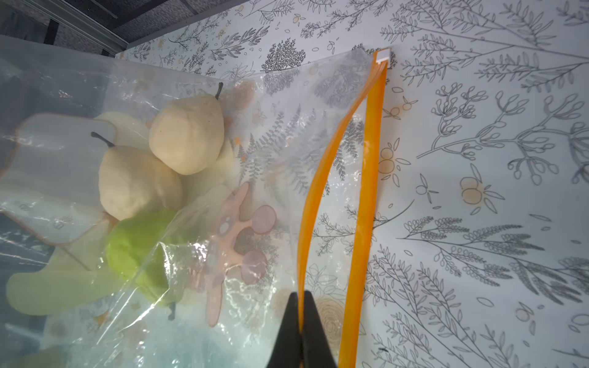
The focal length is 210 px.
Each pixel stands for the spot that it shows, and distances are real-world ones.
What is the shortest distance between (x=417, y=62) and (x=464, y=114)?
5.6 cm

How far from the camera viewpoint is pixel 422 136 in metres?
0.161

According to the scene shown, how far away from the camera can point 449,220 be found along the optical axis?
144 mm

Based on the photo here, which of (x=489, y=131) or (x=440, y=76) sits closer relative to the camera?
(x=489, y=131)

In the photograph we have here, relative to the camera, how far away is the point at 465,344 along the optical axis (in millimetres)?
130

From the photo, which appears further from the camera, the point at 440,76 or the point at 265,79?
the point at 265,79

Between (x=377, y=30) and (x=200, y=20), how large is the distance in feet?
1.160

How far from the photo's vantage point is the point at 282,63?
0.242 m

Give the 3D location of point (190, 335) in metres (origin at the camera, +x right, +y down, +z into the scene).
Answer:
(-0.113, 0.148, 0.217)

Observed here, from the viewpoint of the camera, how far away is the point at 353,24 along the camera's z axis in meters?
0.205

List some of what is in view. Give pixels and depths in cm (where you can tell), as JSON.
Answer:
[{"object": "green pear", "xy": [136, 245]}, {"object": "floral counter", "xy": [478, 270], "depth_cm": 13.3}, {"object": "zip-top bag", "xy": [280, 127], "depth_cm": 22.7}]

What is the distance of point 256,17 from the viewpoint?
0.278 metres

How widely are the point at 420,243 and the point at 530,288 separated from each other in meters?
0.059

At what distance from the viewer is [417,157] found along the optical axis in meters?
0.160

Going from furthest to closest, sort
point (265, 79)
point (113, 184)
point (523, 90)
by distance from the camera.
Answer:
point (265, 79), point (113, 184), point (523, 90)

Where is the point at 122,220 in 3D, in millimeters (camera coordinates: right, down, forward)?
(-162, 30, 191)

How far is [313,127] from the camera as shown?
8.19 inches

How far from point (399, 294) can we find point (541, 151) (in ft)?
0.408
